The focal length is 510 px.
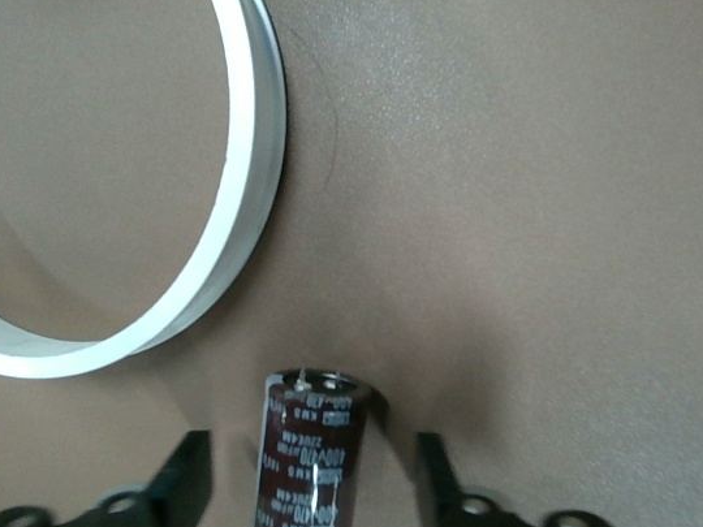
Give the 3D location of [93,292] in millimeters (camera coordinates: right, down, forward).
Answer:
(-91, 10, 176)

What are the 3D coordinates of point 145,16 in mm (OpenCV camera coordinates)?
(-68, -81, 166)

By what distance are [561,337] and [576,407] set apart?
2.1cm

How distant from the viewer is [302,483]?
133 millimetres

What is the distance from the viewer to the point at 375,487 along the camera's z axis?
6.22 inches

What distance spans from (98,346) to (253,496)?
7.1cm

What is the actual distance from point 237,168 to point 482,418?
101mm

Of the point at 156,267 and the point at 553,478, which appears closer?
the point at 553,478

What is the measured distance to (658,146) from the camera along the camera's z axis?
0.14 m

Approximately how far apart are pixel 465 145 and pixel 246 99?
0.205 ft

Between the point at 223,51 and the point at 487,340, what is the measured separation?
4.78 inches

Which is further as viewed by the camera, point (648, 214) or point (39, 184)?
point (39, 184)

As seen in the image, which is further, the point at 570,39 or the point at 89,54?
the point at 89,54

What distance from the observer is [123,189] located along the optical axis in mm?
171

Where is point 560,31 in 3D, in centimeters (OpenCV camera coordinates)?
(5.7, -6.3, 13.9)

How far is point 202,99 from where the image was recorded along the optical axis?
0.536ft

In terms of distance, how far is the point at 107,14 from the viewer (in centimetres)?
16.9

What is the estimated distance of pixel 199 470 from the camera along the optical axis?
14.5 cm

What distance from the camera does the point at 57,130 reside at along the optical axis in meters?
0.18

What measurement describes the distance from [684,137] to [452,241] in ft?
0.21

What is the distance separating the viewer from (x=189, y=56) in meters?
0.16
